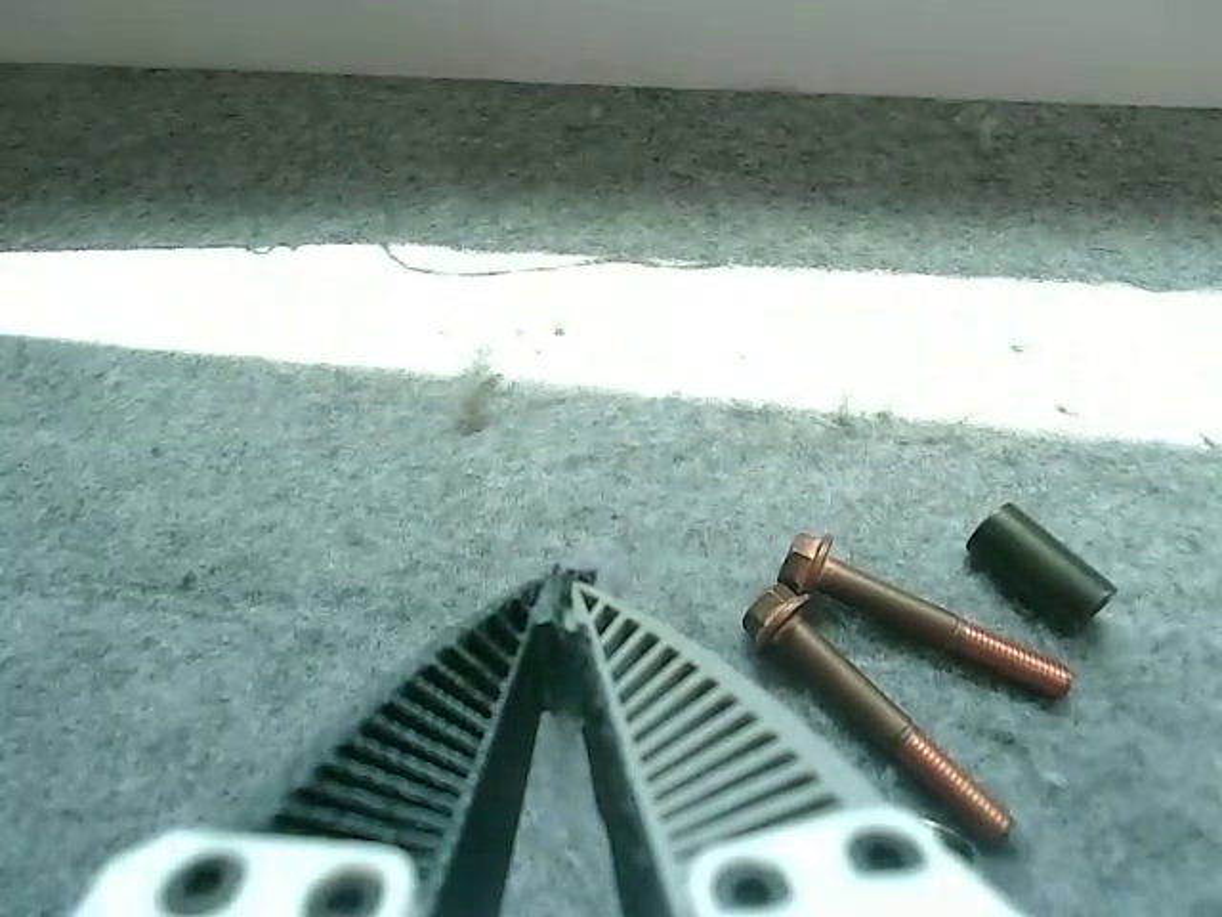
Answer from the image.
**How much is the width of the loose sleeve, in meters? Return JSON.**
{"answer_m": 0.019}

**At what distance from the camera does the loose sleeve appear, in meters? Return JSON.**
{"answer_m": 0.225}

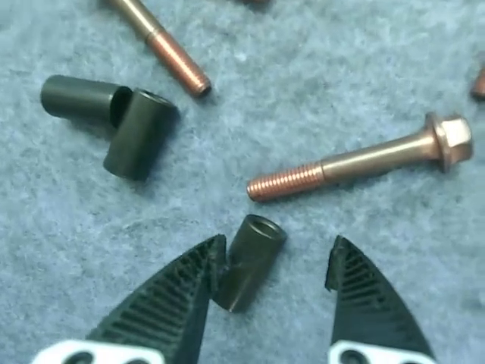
**How much is the width of the sleeve, in meters? Return JSON.**
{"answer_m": 0.016}

**At what distance from the camera does the sleeve appear, in meters? Return JSON.**
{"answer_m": 0.123}

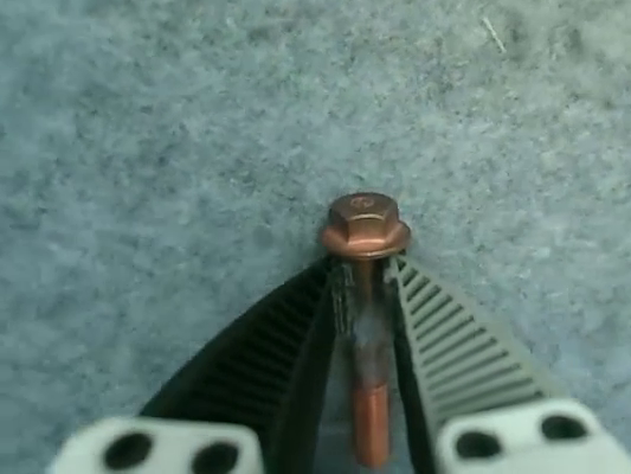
**How much is the width of the bolt, in meters? Return JSON.**
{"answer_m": 0.018}

**At what distance from the camera does the bolt appear, in meters? Return JSON.**
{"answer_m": 0.107}

